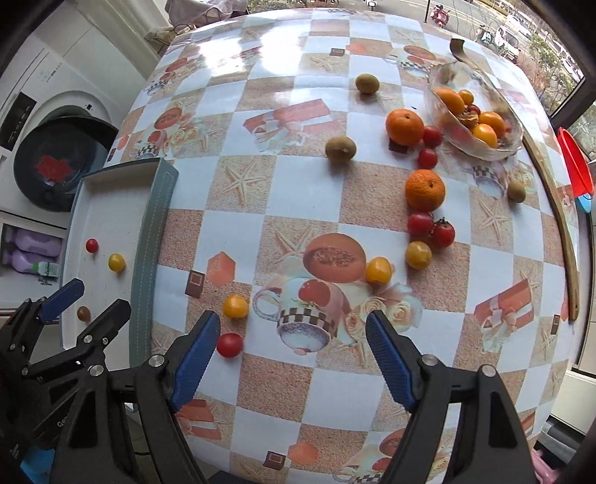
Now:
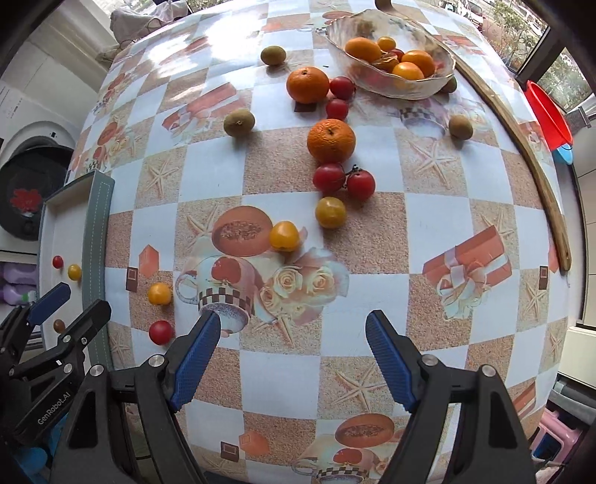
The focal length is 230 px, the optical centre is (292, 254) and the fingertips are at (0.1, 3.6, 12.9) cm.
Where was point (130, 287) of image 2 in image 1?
[192, 292]
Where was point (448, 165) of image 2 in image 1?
[503, 223]
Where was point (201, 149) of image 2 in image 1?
[293, 164]
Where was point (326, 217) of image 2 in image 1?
[417, 260]
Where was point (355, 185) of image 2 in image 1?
[440, 234]
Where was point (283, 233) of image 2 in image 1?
[381, 268]
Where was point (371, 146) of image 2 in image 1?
[450, 197]
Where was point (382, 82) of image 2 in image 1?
[465, 140]
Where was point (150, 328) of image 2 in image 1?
[218, 339]
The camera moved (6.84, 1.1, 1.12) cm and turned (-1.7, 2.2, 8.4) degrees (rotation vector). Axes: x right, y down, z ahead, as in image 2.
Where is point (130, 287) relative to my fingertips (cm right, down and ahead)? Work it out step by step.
Same point in image 1: (192, 292)
Lens distortion: too large to triangulate
Depth: about 19.5 cm
Right of the camera: about -16.9 cm
Down from the camera: about 3.5 cm
From the fingertips = (right, down, depth) - fingertips = (-16.9, 3.5, 19.5) - (0.1, 3.6, 12.9) = (-17.0, -0.1, 6.6) cm
Is that point where the fingertips would close? no
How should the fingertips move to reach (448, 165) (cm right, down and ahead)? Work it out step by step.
Same point in image 1: (503, 223)
Lens distortion: too large to triangulate
Depth: about 15.6 cm
Right of the camera: about 13.7 cm
Down from the camera: about -7.8 cm
From the fingertips = (right, down, depth) - fingertips = (13.7, -7.8, 15.6) - (0.1, 3.6, 12.9) = (13.6, -11.4, 2.7) cm
Is that point where the fingertips would close? no
